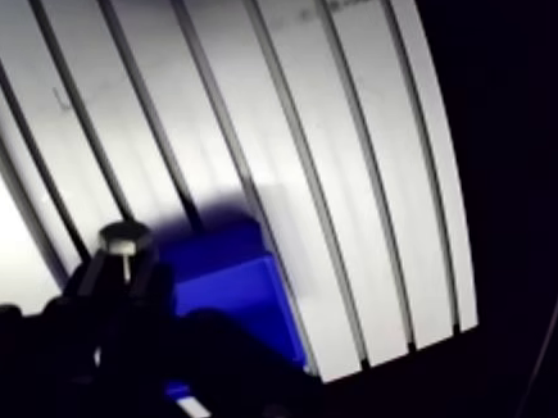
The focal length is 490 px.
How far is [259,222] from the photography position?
0.406 meters

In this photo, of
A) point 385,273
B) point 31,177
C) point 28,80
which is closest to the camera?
point 28,80

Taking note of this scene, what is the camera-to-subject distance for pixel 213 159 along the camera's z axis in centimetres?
37.6

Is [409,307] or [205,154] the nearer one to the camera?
[205,154]

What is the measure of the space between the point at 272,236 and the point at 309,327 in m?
0.098

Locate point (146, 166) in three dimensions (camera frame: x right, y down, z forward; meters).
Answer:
(-0.102, -0.034, 0.371)

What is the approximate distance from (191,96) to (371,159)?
0.501 ft

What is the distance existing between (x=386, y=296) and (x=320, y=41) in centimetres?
23.2

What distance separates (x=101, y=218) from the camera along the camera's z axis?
15.02 inches

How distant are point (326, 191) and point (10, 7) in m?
0.291

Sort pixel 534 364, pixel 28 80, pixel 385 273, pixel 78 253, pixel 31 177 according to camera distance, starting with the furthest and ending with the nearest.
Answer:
pixel 534 364
pixel 385 273
pixel 78 253
pixel 31 177
pixel 28 80

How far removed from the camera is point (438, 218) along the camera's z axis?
42.7 cm

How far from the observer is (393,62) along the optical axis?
36.6 cm

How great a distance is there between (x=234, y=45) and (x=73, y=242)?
20.8 centimetres

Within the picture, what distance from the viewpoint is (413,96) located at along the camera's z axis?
385 millimetres

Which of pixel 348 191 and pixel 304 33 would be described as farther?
pixel 348 191

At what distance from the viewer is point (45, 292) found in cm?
38.1

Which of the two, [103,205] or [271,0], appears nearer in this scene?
[271,0]

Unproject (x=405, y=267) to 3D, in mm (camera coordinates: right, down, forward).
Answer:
(115, 52, 432)

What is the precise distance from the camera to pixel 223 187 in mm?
385

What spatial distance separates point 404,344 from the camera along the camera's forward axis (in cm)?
46.2

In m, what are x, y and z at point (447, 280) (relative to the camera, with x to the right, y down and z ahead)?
(0.161, 0.066, 0.445)

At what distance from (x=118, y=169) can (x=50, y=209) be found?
0.070m
